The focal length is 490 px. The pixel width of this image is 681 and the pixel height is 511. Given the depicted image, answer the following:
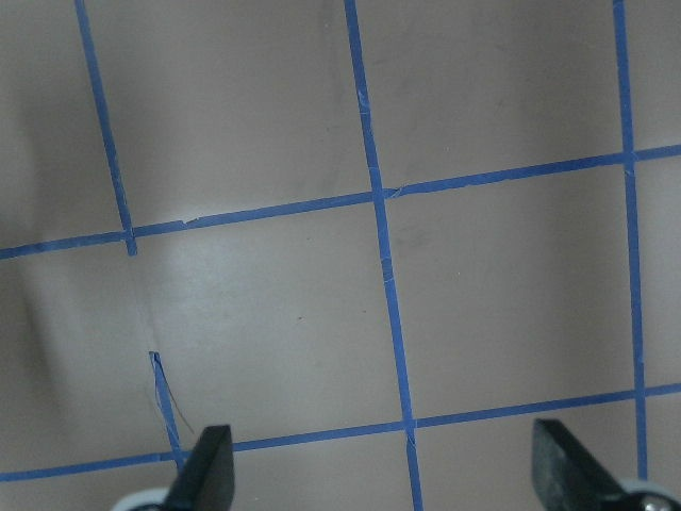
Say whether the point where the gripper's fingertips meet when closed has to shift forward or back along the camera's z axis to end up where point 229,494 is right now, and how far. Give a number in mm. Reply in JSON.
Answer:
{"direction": "back", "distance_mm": 18}

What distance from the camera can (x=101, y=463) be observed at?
0.54 m

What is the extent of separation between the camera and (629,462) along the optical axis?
1.734 feet

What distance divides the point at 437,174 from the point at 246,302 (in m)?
0.23

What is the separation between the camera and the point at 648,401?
51.5 cm

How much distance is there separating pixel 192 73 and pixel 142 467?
0.41m

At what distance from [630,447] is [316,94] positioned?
19.31 inches

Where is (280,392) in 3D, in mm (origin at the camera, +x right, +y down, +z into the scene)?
(-64, 141, 518)

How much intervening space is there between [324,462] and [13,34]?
519mm

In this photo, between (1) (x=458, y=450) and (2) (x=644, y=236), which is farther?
(1) (x=458, y=450)

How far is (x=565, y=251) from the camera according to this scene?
485mm

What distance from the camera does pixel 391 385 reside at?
515mm

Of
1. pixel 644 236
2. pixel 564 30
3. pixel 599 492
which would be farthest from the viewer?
pixel 644 236

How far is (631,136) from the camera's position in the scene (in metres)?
0.46

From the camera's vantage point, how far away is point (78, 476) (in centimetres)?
53.9

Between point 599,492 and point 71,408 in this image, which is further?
point 71,408

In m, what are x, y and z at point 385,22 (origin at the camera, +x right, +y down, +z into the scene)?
(0.040, -0.212, 0.446)

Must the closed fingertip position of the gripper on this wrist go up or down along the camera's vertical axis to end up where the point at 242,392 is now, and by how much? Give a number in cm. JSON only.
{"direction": "down", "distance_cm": 8.4}

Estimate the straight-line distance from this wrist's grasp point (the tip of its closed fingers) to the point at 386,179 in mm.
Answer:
342

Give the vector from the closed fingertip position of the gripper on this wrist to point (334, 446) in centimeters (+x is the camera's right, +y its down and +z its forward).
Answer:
(-2.0, 14.5, 37.0)

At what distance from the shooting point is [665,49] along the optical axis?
1.467ft

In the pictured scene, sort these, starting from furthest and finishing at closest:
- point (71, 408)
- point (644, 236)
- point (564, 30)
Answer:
point (71, 408) → point (644, 236) → point (564, 30)

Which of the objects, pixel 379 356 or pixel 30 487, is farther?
pixel 30 487

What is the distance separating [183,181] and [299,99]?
0.14 m

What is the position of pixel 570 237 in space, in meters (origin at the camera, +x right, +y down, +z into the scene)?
(0.224, -0.019, 0.483)

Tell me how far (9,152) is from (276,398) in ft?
1.17

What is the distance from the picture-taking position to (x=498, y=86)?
456 mm
